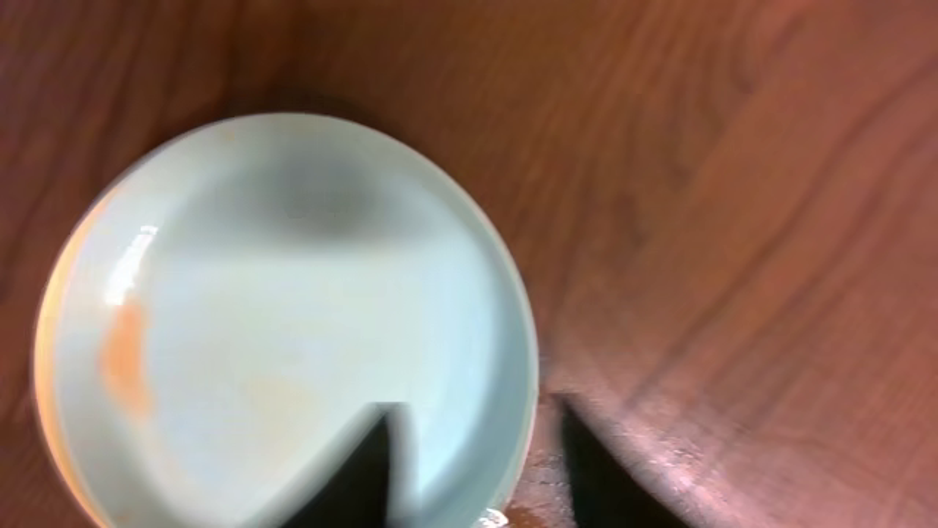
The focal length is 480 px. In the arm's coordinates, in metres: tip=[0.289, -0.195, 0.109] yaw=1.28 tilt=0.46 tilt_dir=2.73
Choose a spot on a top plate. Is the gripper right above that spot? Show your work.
Top plate: pixel (279, 294)
Going straight down, the gripper lands at: (450, 347)
Gap right in the image ~ -0.076 m
Gap up in the image ~ 0.023 m
Image right, in the arm's axes = (cos(yaw), sin(yaw)) = (cos(1.28), sin(1.28)) = (0.287, 0.958)
Image up, in the arm's axes = (-sin(yaw), cos(yaw)) = (-0.958, 0.287)
Move = gap right * image right + gap up * image up = -0.076 * (0.287, 0.958) + 0.023 * (-0.958, 0.287) = (-0.044, -0.066) m
Target = tip + move = (0.289, -0.195) + (-0.044, -0.066) = (0.245, -0.261) m
Length of the move = sqrt((-0.044)**2 + (-0.066)**2) = 0.079 m
Lined up (within 0.02 m)? 0.079 >= 0.02, so no
